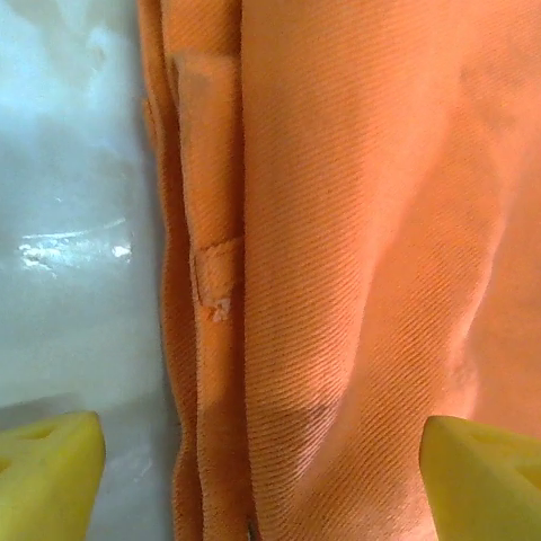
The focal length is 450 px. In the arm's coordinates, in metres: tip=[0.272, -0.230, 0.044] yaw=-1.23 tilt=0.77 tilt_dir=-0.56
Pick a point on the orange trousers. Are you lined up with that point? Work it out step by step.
Orange trousers: at (482, 200)
Spot straight below the gripper: (260, 435)
Error right in the image ≈ 0.082 m
Error up in the image ≈ 0.057 m
Image right, in the arm's axes = (cos(yaw), sin(yaw)) = (cos(-1.23), sin(-1.23)) = (0.334, -0.942)
Image up, in the arm's axes = (-sin(yaw), cos(yaw)) = (0.942, 0.334)
Move = error right × image right + error up × image up = 0.082 × (0.334, -0.942) + 0.057 × (0.942, 0.334) = (0.081, -0.058) m
Target = tip + move = (0.272, -0.230) + (0.081, -0.058) = (0.353, -0.288) m
Length of the move = √(0.081² + (-0.058)²) = 0.100 m
Lined up (within 0.02 m)? 0.100 ≥ 0.02, so no
